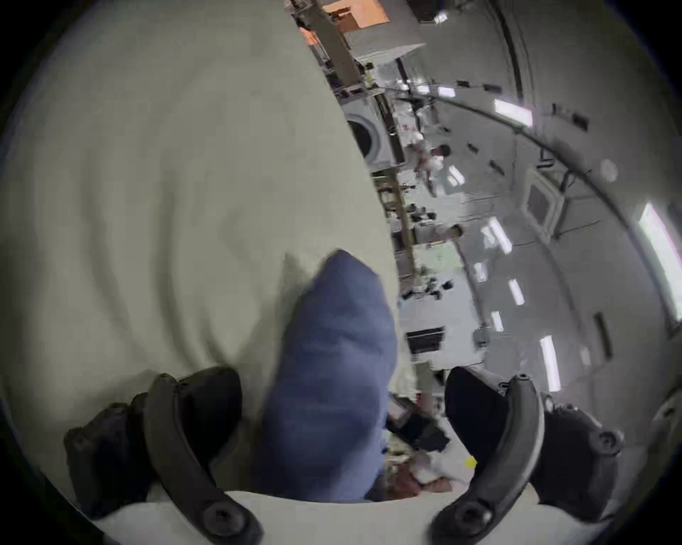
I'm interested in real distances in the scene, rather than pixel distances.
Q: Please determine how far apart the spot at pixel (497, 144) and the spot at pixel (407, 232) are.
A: Around 7.35 m, point to point.
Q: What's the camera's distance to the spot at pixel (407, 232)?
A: Roughly 1.92 m from the viewpoint.
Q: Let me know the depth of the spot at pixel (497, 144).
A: About 4.95 m.
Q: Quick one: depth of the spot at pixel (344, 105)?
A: Its depth is about 1.05 m.
